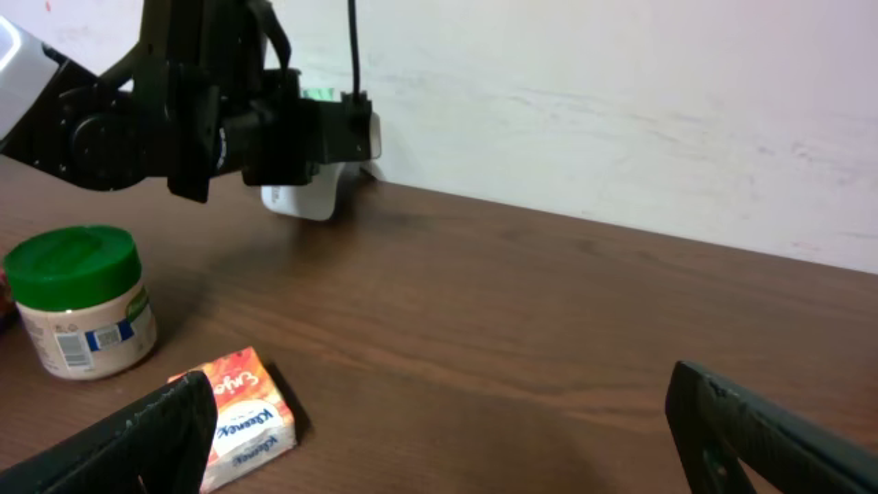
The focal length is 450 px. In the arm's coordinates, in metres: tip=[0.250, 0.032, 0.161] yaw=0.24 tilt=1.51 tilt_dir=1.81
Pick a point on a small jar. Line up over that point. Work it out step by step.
Small jar: pixel (80, 297)
Going straight down, the gripper lands: below the picture
Offset right in the picture ≈ -0.197 m
Offset up in the picture ≈ 0.139 m
Picture right, in the arm's axes = (cos(yaw), sin(yaw)) = (cos(0.24), sin(0.24)) = (0.971, 0.238)
Picture up, in the arm's axes = (-sin(yaw), cos(yaw)) = (-0.238, 0.971)
Move = offset right × picture right + offset up × picture up = -0.197 × (0.971, 0.238) + 0.139 × (-0.238, 0.971) = (-0.224, 0.088) m
Goal = tip + move = (0.250, 0.032) + (-0.224, 0.088) = (0.026, 0.120) m
Length of the move = √((-0.224)² + 0.088²) = 0.241 m
Lined up before the move (within 0.02 m)? 0.241 ≥ 0.02, so no
